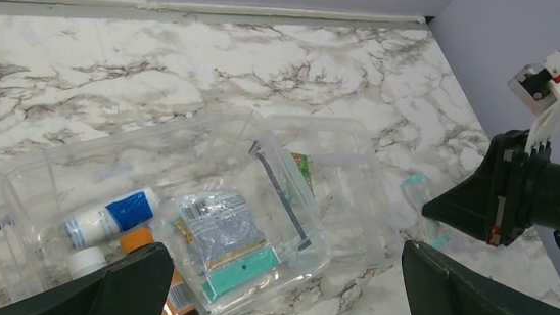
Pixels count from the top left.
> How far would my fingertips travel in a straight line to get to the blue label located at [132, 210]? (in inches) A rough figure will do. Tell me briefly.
Approximately 11 inches.
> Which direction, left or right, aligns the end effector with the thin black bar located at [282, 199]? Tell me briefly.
Easy: left.
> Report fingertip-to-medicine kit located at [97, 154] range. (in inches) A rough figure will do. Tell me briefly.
13 inches from the fingertips.
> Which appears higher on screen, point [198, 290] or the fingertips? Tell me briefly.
In the photo, the fingertips appear higher than point [198, 290].
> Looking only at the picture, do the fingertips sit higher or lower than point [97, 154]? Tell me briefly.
In the picture, the fingertips appear lower than point [97, 154].
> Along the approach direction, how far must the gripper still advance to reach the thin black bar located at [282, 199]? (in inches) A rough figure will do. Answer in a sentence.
I'd say 7 inches.
